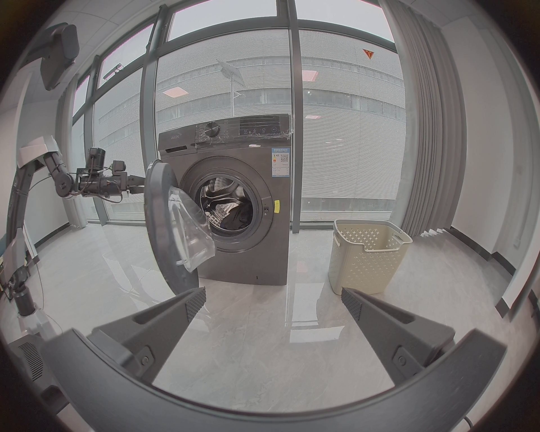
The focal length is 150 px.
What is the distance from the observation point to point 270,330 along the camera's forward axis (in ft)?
1.765

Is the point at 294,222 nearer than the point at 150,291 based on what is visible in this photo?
No

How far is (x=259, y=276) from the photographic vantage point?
75.0 centimetres

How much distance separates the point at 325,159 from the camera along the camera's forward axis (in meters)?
1.142

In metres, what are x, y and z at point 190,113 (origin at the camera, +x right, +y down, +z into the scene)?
(-0.755, -0.957, 1.100)

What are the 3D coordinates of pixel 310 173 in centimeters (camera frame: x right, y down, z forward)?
(33.9, -35.7, 119.9)

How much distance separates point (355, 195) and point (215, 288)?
1360mm

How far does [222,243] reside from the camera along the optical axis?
0.693 metres

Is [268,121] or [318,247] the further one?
[318,247]

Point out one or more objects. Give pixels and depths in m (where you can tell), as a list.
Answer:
- basket (366, 253): 0.555 m
- curtain (433, 141)

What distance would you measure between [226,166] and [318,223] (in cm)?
109.7

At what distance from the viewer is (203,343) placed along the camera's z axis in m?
0.457

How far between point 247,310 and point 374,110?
1711mm

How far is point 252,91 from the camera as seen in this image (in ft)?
3.346

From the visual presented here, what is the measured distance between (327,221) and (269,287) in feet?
2.972

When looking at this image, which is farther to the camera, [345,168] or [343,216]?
[343,216]

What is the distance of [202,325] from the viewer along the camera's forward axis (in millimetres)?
538

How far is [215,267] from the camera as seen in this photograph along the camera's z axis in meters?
0.759
